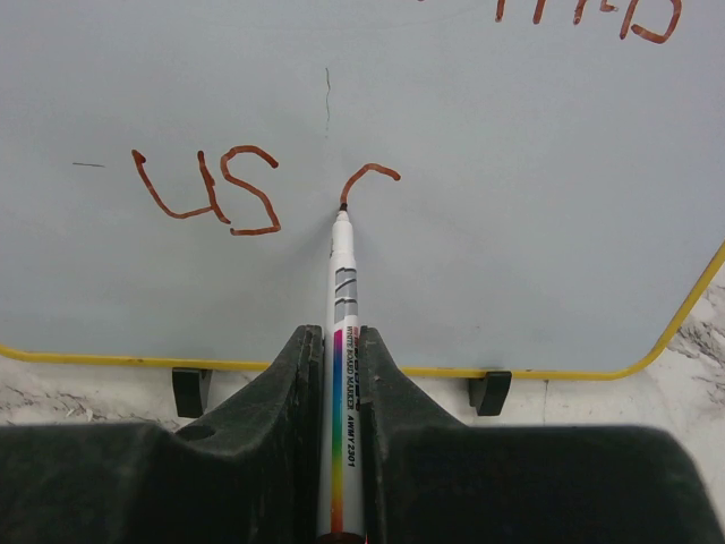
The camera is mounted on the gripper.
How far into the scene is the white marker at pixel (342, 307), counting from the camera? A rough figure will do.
About 15 centimetres.

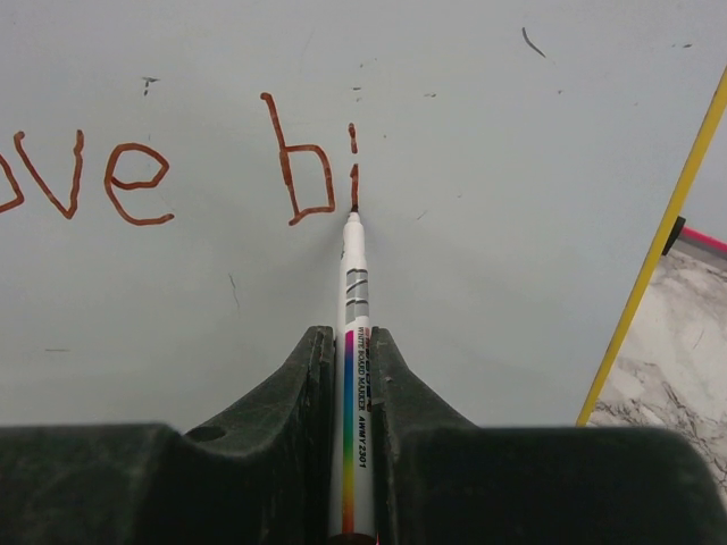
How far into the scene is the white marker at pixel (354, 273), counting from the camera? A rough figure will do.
About 16 centimetres.

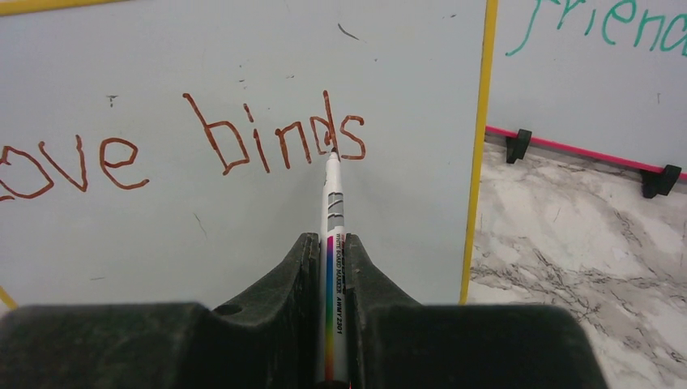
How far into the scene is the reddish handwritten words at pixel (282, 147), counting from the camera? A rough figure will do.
About 21 centimetres.

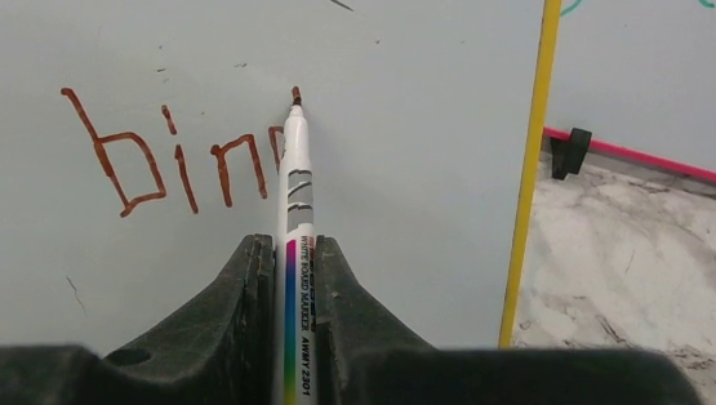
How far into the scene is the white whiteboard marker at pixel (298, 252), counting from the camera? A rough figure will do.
About 14 centimetres.

